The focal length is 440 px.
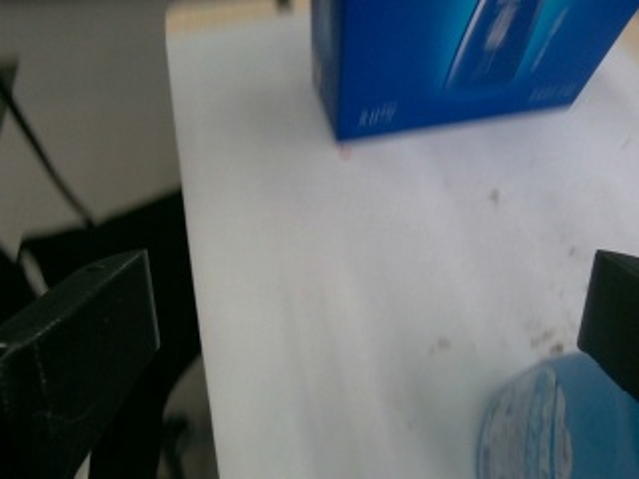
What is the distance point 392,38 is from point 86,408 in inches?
12.23

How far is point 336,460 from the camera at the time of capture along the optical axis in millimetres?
262

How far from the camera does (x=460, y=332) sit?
305 mm

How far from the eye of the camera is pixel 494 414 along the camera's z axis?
0.837 feet

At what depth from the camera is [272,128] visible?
1.341 ft

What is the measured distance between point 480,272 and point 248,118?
0.252 meters

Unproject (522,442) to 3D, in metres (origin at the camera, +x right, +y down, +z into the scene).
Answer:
(0.099, 0.099, 0.209)

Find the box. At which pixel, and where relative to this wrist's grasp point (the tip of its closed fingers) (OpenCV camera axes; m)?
(464,60), offset (0.105, -0.150, 0.232)

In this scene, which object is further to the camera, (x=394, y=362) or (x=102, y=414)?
(x=394, y=362)

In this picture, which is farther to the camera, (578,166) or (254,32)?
(254,32)

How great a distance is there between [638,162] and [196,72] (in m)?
0.435

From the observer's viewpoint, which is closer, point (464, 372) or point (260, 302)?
point (464, 372)

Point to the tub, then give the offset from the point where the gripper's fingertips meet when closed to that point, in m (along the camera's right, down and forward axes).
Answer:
(554, 424), offset (0.092, 0.074, 0.074)

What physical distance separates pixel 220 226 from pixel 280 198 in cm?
5.5

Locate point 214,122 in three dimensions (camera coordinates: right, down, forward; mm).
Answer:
(-99, -111, 413)

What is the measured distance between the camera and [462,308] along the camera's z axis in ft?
1.032

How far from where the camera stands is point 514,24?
32.6 cm

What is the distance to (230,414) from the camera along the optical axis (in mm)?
276

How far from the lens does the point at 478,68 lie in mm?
355
